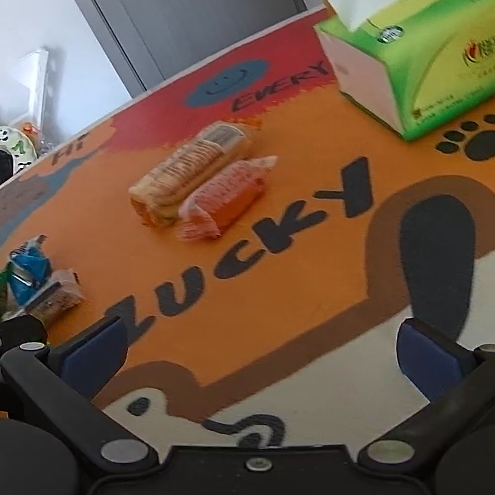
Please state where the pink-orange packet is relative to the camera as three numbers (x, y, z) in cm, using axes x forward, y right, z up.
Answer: [25.7, -2.0, 0.9]
